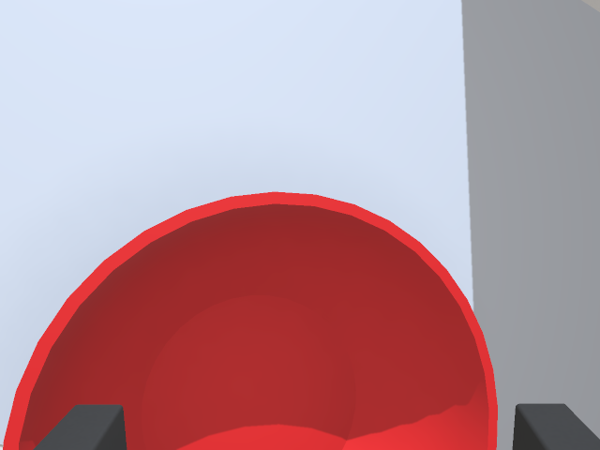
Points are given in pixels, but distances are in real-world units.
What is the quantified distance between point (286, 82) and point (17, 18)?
0.078m

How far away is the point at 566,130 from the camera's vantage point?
0.208 m

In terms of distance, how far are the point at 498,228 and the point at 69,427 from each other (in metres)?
0.157

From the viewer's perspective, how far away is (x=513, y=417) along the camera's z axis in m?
0.198

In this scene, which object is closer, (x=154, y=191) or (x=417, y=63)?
(x=154, y=191)

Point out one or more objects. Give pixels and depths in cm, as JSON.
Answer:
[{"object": "bowl", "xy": [267, 337], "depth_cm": 16.7}]

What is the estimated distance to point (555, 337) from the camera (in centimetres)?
20.5

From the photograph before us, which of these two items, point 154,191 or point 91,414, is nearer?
point 91,414

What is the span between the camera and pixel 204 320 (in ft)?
0.529

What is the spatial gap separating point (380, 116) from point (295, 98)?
30mm

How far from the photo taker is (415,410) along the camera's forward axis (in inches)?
6.63

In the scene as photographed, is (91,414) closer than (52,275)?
Yes

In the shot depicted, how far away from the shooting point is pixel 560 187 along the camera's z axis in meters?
0.207

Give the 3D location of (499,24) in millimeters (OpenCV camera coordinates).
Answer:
(73, -74, 199)

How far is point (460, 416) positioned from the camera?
15.9 centimetres

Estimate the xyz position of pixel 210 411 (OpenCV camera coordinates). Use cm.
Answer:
(-2.7, 5.5, 16.1)

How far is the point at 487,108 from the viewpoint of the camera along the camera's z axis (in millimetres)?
197

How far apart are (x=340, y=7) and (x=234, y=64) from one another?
0.042 meters
